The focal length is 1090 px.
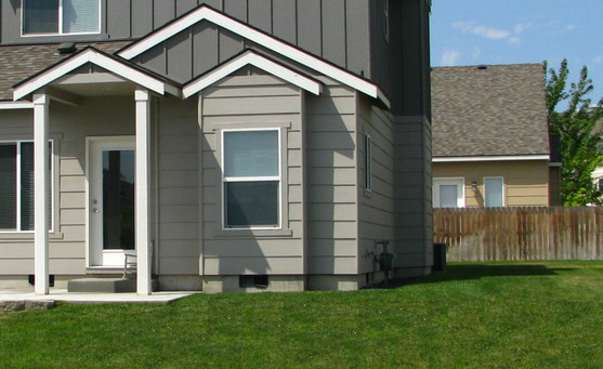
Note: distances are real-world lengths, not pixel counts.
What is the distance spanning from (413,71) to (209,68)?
6.80 metres

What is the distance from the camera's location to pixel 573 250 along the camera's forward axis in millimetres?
34152

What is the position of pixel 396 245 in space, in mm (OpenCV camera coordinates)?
(1944, 1239, 23090)

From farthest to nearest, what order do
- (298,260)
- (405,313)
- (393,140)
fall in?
(393,140) → (298,260) → (405,313)

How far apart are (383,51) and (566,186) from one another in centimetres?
3251

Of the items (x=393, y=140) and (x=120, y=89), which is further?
(x=393, y=140)

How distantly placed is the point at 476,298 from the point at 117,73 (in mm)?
6240

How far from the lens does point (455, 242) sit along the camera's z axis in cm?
3464

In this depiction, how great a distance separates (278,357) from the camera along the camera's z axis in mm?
12478

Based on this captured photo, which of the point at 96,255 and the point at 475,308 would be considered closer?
the point at 475,308

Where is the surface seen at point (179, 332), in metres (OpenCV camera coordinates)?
(-1.53, 1.85, 13.64)

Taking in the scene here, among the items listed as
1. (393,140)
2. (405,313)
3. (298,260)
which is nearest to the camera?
(405,313)

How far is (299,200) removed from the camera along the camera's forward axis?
1684cm

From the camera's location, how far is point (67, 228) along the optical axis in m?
18.4

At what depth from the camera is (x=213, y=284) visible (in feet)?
56.1

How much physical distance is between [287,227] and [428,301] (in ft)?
8.72

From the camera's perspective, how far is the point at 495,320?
13.9 meters

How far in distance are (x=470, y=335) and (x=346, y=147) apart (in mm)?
4873

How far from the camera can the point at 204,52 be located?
18.0 metres

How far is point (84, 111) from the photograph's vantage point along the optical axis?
724 inches

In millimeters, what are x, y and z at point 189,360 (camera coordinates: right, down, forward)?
(-1269, 1999, 12463)

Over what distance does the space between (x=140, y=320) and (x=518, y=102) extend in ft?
89.4
